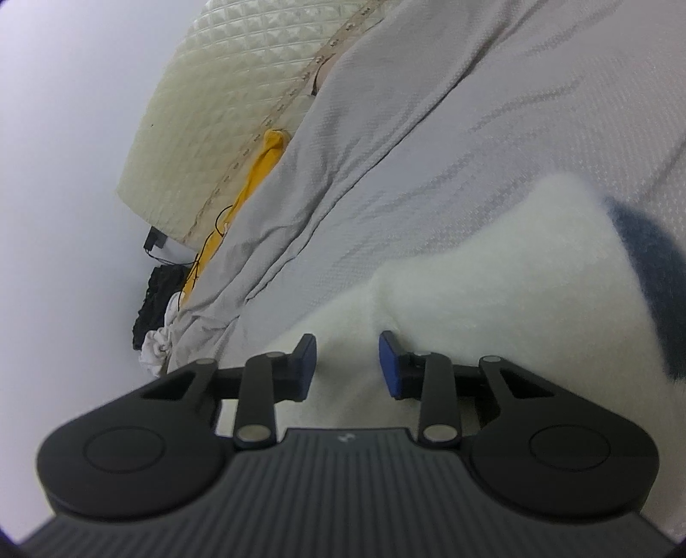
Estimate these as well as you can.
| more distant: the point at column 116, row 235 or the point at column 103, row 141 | The point at column 116, row 235. |
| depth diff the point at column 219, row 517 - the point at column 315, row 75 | -0.600 meters. |
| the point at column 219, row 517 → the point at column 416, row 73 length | 0.470 meters. |
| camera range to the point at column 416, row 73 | 0.371 meters. |
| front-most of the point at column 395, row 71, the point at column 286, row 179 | The point at column 395, row 71. |
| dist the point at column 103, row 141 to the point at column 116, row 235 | 0.426 meters. |
